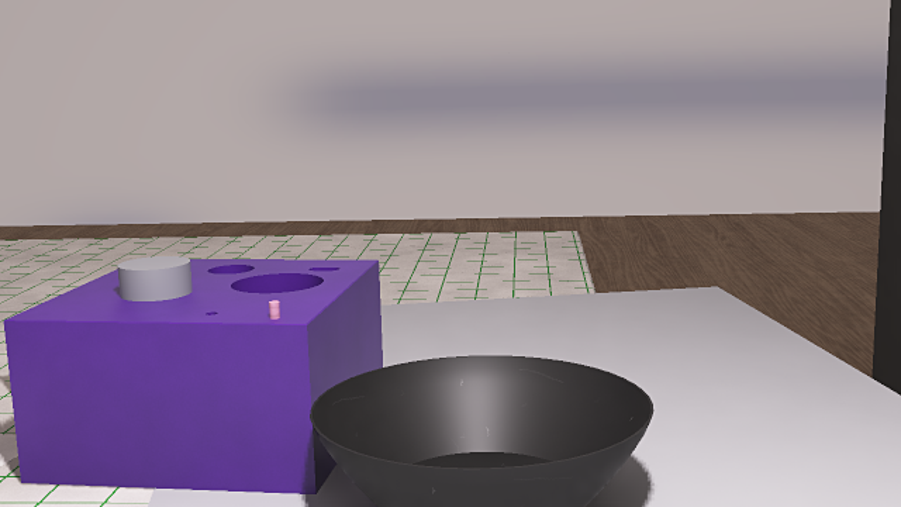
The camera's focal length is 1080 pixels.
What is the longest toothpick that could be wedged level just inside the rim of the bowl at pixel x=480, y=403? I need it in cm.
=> ~13.5 centimetres
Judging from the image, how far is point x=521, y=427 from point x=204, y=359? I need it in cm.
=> ~14.4 centimetres
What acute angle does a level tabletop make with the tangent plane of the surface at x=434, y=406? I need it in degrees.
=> ~55 deg
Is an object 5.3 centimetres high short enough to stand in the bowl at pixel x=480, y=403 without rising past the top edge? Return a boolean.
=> false
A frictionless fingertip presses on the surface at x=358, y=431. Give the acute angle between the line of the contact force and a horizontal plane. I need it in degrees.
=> ~35 deg
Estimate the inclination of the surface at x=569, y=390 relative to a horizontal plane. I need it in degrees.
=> ~59 deg
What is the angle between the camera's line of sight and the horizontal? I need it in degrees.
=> ~11 deg
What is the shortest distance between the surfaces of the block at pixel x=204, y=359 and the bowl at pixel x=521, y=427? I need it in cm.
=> ~0.5 centimetres
